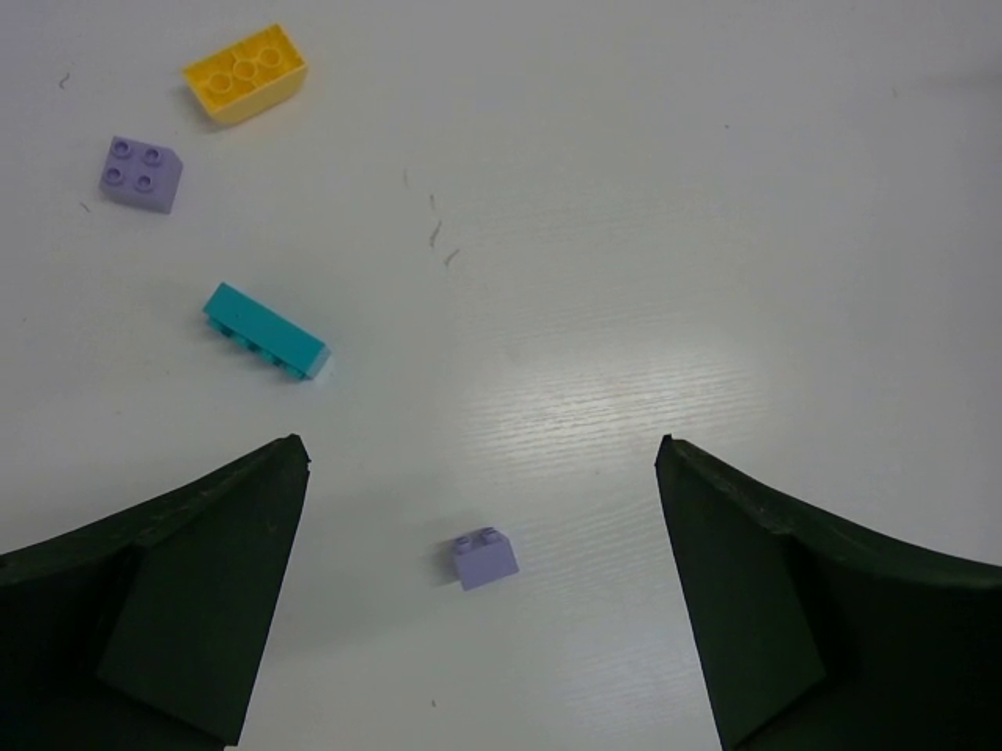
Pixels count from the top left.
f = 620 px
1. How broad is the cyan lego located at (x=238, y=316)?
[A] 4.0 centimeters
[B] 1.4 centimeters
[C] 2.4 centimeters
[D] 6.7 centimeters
[C] 2.4 centimeters
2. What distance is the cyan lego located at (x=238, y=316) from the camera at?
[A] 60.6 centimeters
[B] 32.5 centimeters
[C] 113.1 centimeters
[B] 32.5 centimeters
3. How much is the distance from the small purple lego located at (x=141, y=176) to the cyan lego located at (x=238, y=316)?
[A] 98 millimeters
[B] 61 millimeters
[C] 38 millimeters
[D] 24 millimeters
[A] 98 millimeters
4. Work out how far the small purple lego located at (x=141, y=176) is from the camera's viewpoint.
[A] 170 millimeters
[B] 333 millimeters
[B] 333 millimeters
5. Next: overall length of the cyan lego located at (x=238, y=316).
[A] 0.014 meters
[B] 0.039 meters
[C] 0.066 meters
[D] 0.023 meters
[C] 0.066 meters
